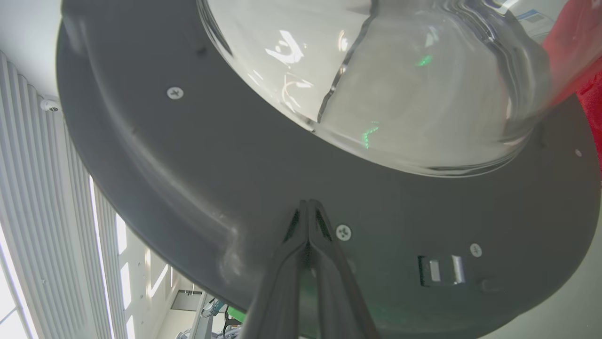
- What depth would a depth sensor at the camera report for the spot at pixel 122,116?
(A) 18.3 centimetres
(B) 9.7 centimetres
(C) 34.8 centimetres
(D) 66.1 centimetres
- B
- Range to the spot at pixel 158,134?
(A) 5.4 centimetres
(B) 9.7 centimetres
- B
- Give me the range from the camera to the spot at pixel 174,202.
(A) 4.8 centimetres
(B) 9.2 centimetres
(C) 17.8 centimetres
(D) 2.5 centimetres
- B
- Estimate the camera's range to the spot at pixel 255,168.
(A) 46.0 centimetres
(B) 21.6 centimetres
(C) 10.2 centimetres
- C
